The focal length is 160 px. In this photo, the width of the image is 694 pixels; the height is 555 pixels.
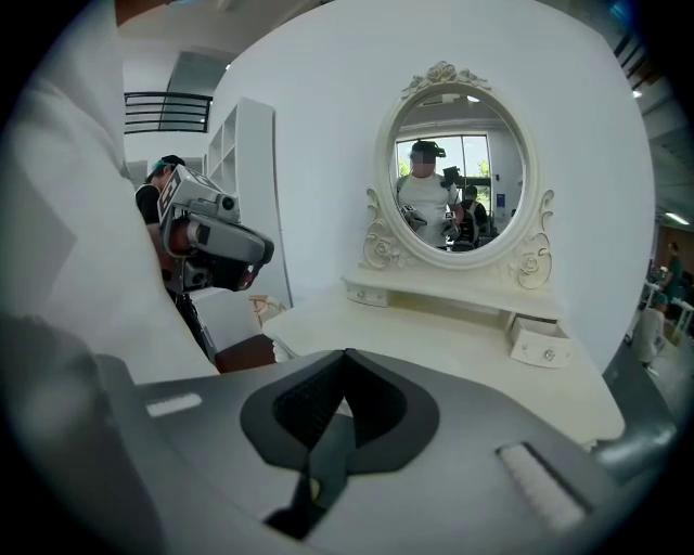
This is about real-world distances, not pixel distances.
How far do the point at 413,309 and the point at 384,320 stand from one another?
124mm

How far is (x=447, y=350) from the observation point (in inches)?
13.69

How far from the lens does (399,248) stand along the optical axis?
0.589 m

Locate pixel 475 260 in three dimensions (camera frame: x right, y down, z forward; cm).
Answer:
(41.1, -4.6, 44.8)

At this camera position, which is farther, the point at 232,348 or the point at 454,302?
the point at 232,348

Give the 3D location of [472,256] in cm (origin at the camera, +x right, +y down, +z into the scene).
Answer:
(40.2, -6.1, 45.4)

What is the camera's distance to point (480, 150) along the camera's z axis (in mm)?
373

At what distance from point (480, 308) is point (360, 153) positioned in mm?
758

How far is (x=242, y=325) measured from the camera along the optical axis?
0.904 meters

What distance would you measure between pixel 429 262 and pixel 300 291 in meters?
0.859

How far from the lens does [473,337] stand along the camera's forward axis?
0.371 metres

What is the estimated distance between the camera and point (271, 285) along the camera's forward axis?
3.490ft

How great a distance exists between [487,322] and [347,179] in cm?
77.2

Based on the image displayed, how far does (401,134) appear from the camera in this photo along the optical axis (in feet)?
1.584

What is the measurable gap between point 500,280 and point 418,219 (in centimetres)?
35.1

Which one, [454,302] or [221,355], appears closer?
[454,302]

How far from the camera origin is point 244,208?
0.826 meters

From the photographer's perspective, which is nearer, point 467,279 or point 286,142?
point 467,279

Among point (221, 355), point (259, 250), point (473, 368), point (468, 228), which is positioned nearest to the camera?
point (259, 250)

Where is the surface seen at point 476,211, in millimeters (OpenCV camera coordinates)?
(436, -214, 450)

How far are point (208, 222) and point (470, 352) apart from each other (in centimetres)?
53.7

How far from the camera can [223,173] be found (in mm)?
865

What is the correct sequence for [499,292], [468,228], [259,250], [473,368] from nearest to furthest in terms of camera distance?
[259,250] → [473,368] → [499,292] → [468,228]
